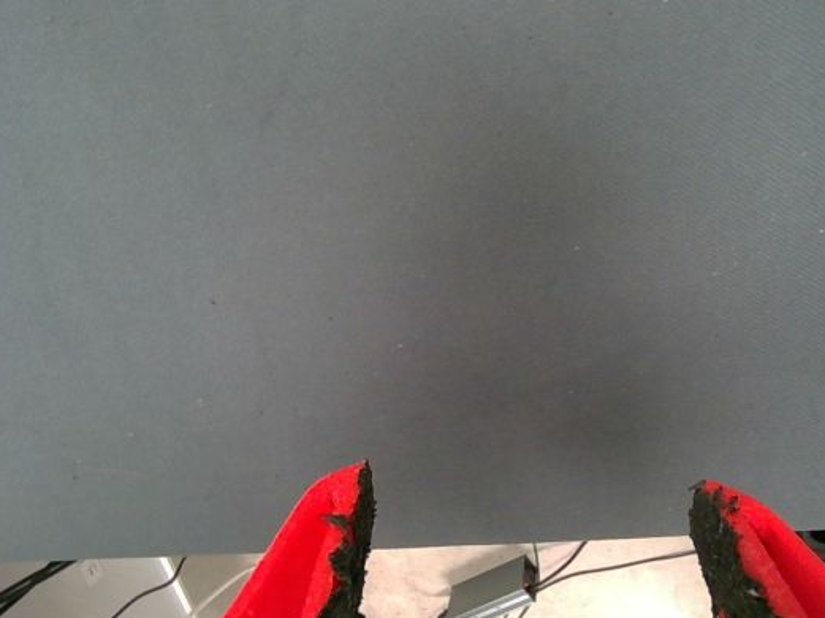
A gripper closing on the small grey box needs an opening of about 11 centimetres.
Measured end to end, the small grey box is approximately 23 centimetres.
